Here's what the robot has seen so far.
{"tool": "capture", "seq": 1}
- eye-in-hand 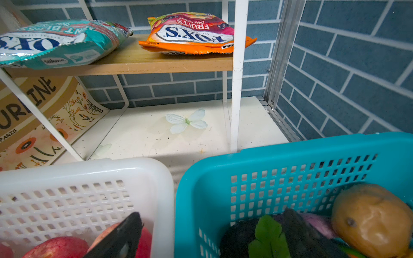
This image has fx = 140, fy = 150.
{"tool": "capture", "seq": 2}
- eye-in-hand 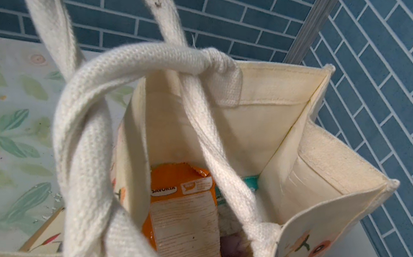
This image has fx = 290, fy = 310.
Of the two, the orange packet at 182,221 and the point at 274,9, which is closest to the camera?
The orange packet at 182,221.

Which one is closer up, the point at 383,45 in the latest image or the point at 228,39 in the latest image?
Should be the point at 383,45 in the latest image.

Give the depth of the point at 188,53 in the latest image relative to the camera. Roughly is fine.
Roughly 17 centimeters.

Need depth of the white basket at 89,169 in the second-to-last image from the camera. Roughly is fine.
Somewhere near 13 centimeters.

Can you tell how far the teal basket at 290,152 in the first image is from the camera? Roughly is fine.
Around 14 centimeters.

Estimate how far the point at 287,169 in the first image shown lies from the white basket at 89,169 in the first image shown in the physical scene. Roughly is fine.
About 19 centimeters, straight-line.

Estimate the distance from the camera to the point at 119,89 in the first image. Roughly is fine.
Roughly 41 centimeters from the viewpoint.

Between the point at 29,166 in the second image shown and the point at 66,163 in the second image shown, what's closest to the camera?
The point at 66,163 in the second image shown.

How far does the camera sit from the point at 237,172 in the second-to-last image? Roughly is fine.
It's 14 centimeters away.

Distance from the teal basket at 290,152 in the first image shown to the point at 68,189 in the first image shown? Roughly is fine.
About 21 centimeters, straight-line.

